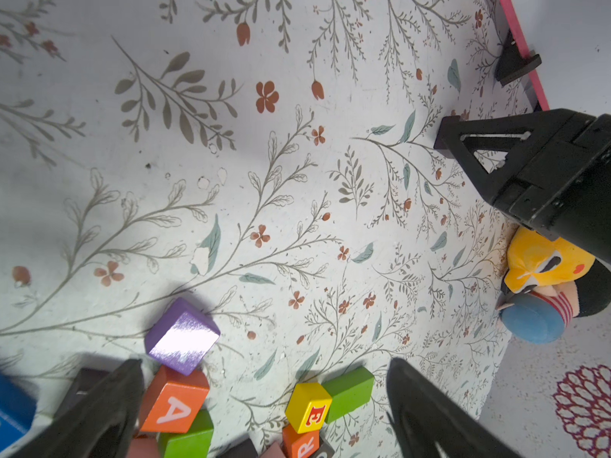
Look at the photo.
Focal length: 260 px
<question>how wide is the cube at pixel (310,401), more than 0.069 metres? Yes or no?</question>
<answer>no</answer>
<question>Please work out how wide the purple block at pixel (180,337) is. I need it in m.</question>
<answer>0.032 metres</answer>
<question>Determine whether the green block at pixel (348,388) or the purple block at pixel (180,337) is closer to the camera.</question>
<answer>the purple block</answer>
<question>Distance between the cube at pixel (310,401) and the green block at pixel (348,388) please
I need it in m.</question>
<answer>0.052 metres</answer>
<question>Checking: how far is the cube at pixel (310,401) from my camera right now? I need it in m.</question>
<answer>0.207 metres</answer>
